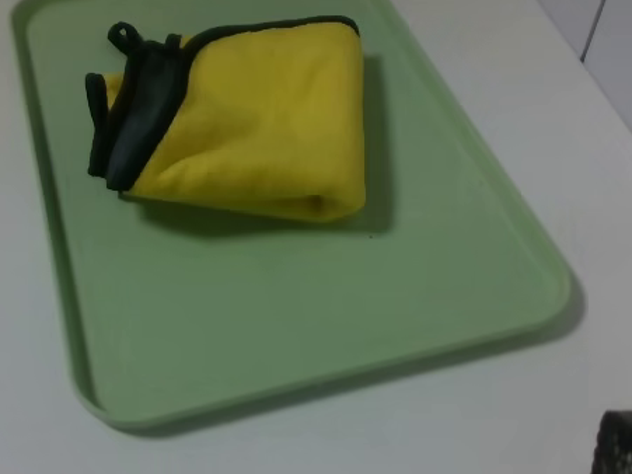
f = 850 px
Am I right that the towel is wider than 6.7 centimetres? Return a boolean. true
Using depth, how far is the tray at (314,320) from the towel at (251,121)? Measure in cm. 12.7
